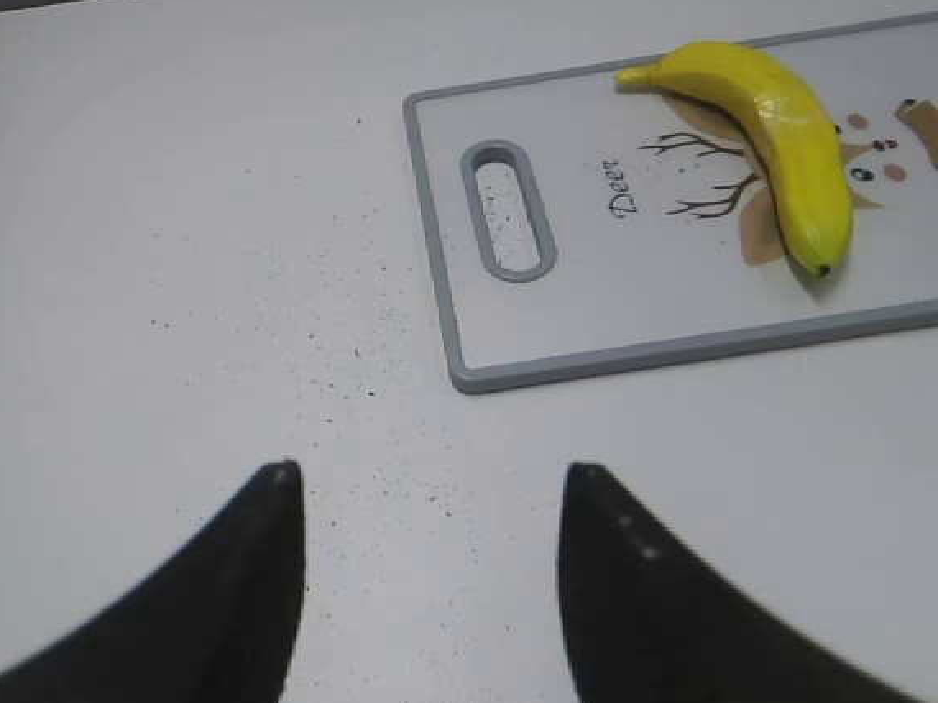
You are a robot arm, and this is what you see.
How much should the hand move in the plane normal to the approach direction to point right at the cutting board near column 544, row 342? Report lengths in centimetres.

right: 6.1 cm; down: 8.6 cm

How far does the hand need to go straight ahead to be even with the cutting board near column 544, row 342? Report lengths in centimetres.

approximately 27.7 cm

